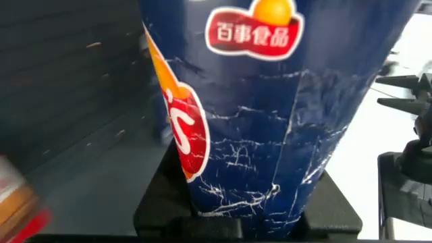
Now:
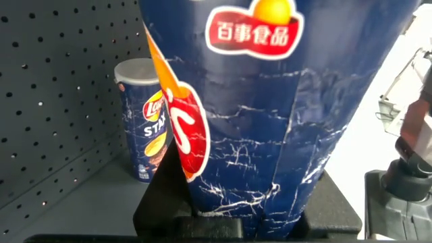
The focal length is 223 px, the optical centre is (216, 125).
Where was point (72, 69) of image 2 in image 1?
[105, 45]
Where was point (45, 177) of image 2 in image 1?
[83, 144]
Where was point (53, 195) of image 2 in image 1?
[90, 161]
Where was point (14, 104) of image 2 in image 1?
[58, 75]
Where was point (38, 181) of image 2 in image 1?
[78, 147]
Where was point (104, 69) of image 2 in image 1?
[133, 46]
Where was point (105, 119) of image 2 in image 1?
[133, 94]
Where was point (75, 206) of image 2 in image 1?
[108, 171]
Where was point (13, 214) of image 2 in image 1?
[59, 174]
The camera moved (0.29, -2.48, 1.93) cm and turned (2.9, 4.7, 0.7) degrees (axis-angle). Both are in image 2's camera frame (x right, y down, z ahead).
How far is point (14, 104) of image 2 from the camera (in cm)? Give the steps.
Same point in image 1: (58, 75)
Lens distortion: small
Without the rotation = (58, 75) rotated by (-2.9, -4.7, -0.7) degrees = (30, 86)
Parallax in y = 86 - 104 = -18 px
Pixels from centre = 86 - 125 = -39 px
Depth = (focal length * move down - pixels from centre * move ahead) / parallax = (223 * (-2.48) - (-39) * 1.93) / (-18) = (-553.04 - (-75.27)) / (-18) = -477.77 / (-18) = 26.5 cm
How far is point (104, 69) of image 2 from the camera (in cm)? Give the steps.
Same point in image 1: (133, 46)
Lens distortion: small
Without the rotation = (133, 46) rotated by (-2.9, -4.7, -0.7) degrees = (112, 57)
Parallax in y = 57 - 69 = -12 px
Pixels from centre = 57 - 125 = -68 px
Depth = (focal length * move down - pixels from centre * move ahead) / parallax = (223 * (-2.48) - (-68) * 1.93) / (-12) = (-553.04 - (-131.24)) / (-12) = -421.8 / (-12) = 35.1 cm
